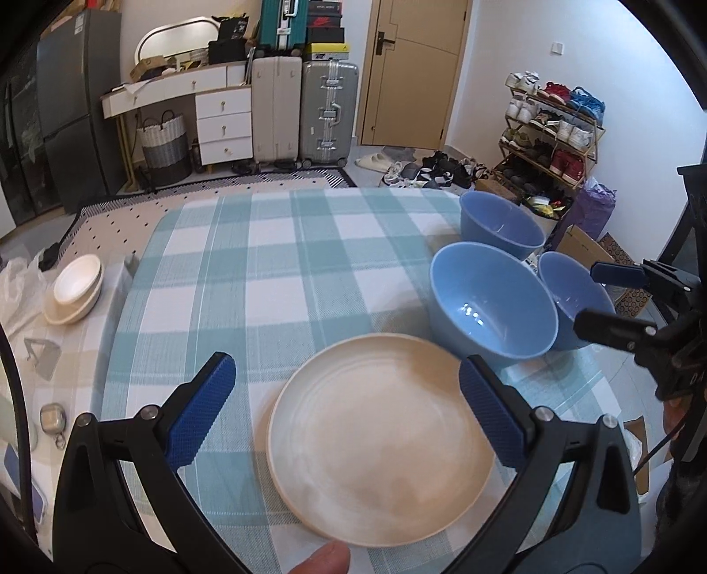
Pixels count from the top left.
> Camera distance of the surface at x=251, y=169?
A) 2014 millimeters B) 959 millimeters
A) 2014 millimeters
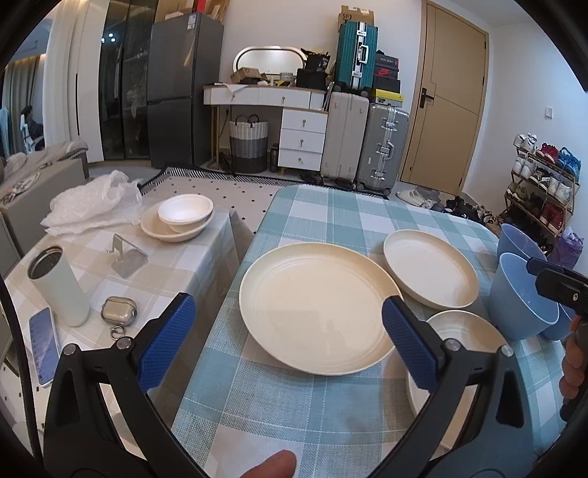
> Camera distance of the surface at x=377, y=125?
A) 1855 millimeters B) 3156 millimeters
A) 1855 millimeters
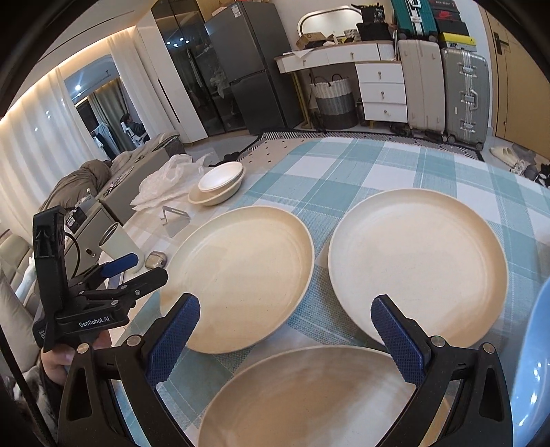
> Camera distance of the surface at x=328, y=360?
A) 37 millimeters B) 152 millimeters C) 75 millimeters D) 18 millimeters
B) 152 millimeters
